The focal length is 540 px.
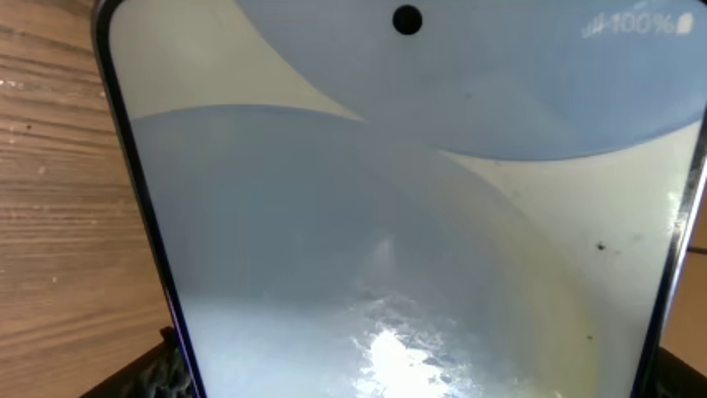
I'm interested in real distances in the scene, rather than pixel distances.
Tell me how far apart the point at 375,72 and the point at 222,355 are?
0.055m

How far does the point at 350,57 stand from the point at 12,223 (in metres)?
0.191

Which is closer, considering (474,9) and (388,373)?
(474,9)

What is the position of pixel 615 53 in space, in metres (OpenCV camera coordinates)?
(0.031, -0.017, 0.059)

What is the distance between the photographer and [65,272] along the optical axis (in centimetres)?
24.7

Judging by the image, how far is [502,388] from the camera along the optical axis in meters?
0.088

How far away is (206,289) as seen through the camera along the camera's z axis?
0.282 ft

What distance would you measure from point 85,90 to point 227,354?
12.3cm

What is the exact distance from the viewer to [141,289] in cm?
28.7

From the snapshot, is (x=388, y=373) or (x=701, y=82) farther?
(x=388, y=373)

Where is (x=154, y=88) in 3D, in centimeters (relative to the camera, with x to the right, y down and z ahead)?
(-2.5, -1.4, 7.1)

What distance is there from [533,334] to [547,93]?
0.039 metres

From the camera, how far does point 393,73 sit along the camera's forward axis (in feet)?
0.212

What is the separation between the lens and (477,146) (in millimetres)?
68

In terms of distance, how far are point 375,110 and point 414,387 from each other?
1.93 inches

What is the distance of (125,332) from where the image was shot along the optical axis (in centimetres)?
31.2

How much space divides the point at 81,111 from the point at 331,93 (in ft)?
0.478

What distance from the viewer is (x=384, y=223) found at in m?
0.076

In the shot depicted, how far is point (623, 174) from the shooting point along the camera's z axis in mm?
66

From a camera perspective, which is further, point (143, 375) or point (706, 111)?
point (143, 375)

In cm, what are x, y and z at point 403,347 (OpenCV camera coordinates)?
(0.8, 2.4, 8.7)
